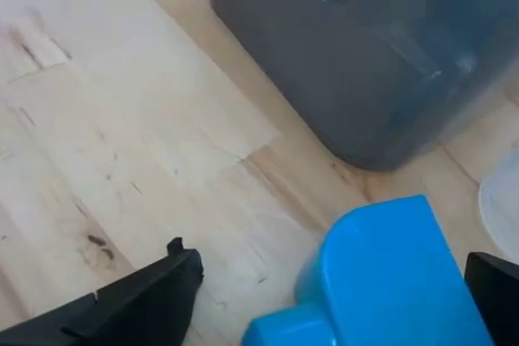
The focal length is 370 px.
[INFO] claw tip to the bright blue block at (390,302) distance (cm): 3.2
